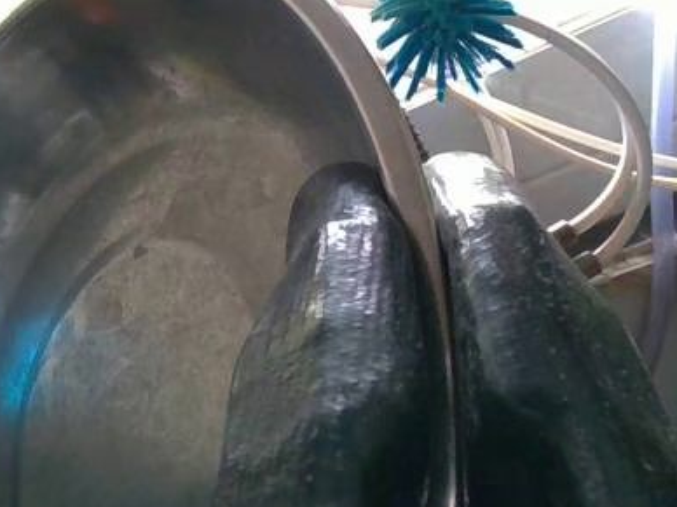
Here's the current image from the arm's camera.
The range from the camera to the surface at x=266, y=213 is 15 centimeters.
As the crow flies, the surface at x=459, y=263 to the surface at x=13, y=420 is 16 centimeters.
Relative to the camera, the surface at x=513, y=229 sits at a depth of 7 centimeters.
